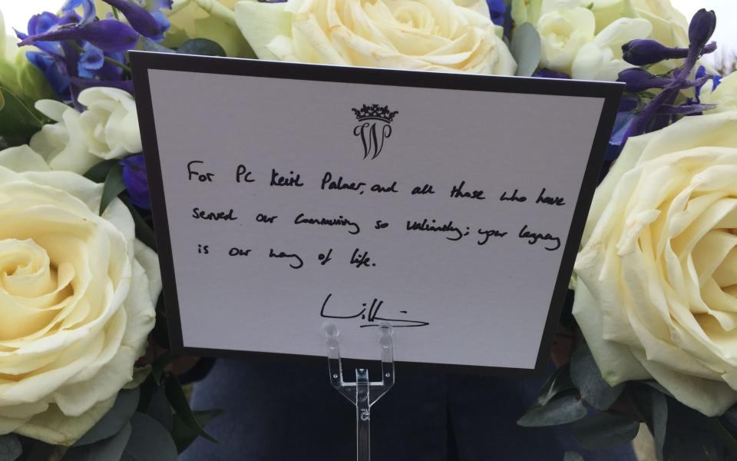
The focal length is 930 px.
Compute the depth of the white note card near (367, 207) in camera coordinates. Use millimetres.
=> Approximately 296 mm
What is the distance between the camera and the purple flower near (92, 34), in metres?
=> Approximately 0.307 m
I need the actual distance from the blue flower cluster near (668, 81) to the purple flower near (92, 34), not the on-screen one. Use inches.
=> Approximately 7.6 in
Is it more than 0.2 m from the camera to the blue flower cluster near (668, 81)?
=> Yep
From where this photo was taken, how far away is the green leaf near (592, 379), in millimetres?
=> Approximately 313 mm
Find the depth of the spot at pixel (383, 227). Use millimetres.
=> Approximately 299 mm
